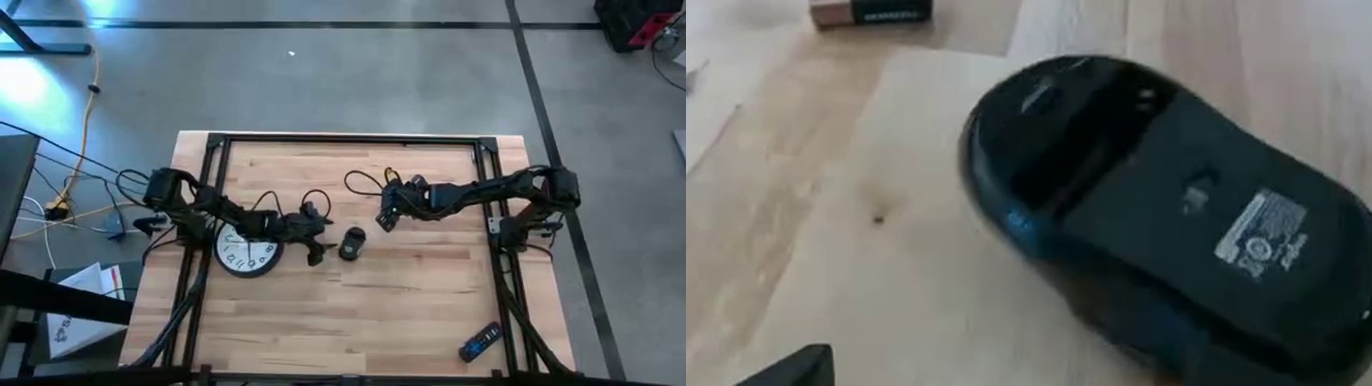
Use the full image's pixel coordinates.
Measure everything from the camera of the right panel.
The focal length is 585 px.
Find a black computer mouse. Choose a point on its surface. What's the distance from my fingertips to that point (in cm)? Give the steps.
Where the fingertips would meet: at (1008, 372), depth ~ 11.0 cm
Black computer mouse: at (1177, 212), depth ~ 12.9 cm
Ahead = object depth - fingertip depth = 12.9 - 11.0 = 1.9 cm
Right of the fingertips ~ 3.9 cm
Down from the fingertips ~ -3.2 cm
Distance = sqrt(ahead**2 + right**2 + down**2) = sqrt(1.9**2 + 3.9**2 + (-3.2)**2) = 5.4 cm
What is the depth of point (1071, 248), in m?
0.127
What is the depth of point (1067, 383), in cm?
14.1
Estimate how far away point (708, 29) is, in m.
0.236
